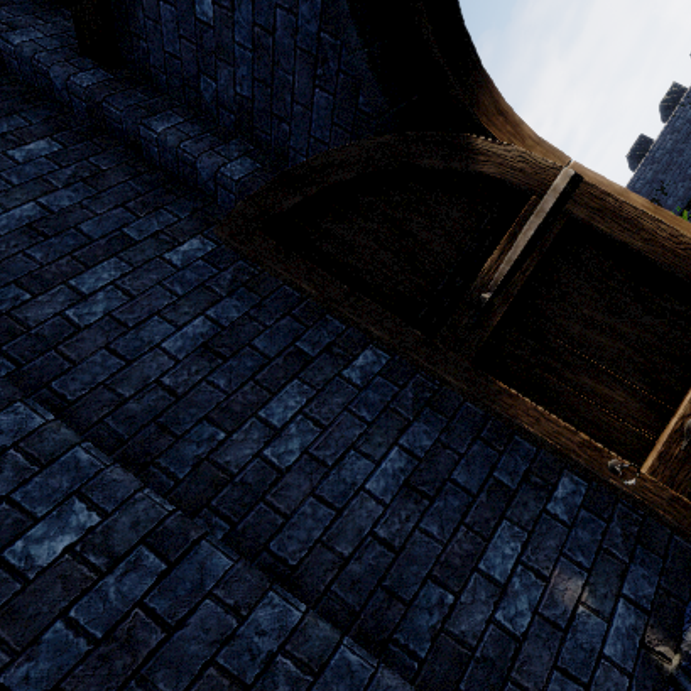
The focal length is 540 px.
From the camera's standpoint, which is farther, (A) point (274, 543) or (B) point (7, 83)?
(B) point (7, 83)

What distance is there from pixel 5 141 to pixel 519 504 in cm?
448

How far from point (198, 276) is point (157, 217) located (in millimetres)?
660

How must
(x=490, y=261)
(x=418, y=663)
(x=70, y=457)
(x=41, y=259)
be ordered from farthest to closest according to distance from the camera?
1. (x=41, y=259)
2. (x=490, y=261)
3. (x=70, y=457)
4. (x=418, y=663)

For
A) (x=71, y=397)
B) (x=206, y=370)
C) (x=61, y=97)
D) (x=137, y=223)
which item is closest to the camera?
(x=71, y=397)

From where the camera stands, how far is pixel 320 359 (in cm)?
352

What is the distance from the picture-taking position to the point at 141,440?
298 cm

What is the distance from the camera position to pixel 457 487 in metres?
3.02

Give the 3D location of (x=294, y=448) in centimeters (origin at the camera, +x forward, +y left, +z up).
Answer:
(306, 27, -60)

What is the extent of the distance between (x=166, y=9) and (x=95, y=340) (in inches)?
98.4

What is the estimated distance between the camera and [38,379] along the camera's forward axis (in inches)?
124

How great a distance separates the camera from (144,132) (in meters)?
4.44

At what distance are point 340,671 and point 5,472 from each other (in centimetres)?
166

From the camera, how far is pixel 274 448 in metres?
3.04

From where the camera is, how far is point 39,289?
3.57m

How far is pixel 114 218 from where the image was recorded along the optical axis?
4.09m

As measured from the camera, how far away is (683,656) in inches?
96.9

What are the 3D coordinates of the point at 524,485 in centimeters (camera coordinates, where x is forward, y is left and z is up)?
(308, -109, -85)

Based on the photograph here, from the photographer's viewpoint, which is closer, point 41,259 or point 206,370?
point 206,370

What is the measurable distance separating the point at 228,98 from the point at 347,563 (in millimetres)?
3473

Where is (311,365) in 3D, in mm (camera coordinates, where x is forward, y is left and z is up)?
(3469, 193, -147)

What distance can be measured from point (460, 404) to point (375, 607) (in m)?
1.40

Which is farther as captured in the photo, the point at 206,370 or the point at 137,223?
the point at 137,223
